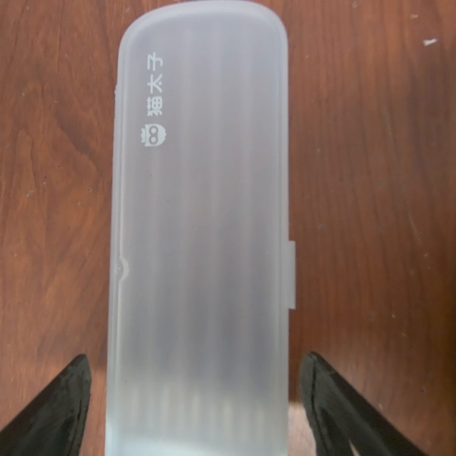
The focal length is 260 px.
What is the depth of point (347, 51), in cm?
12.0
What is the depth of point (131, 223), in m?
0.12
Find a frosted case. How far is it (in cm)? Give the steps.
Pixel: (201, 220)
Endpoints: (111, 226), (288, 230)
Span in the image = √((288 − 111)² + (230 − 226)²) = 177 px
Real span ≈ 8.3 cm
Distance from the camera = focal length × real span / span in the image = 260 × 8.3 / 177 = 12.2 cm
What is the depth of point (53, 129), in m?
0.13
